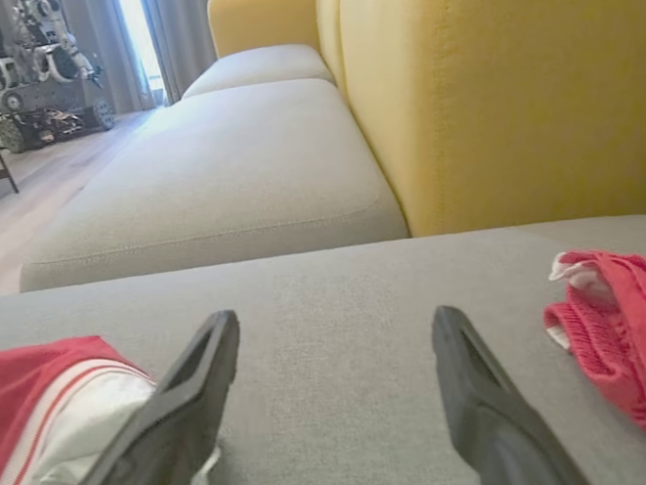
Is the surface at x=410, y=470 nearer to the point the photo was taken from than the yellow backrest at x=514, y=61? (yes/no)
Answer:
Yes.
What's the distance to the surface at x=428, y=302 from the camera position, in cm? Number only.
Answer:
36.1
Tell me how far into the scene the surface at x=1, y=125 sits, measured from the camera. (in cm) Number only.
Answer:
311.9
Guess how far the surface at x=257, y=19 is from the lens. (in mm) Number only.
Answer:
2770
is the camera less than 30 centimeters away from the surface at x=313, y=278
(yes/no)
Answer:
No.
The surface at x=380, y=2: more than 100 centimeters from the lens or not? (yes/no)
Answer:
No.
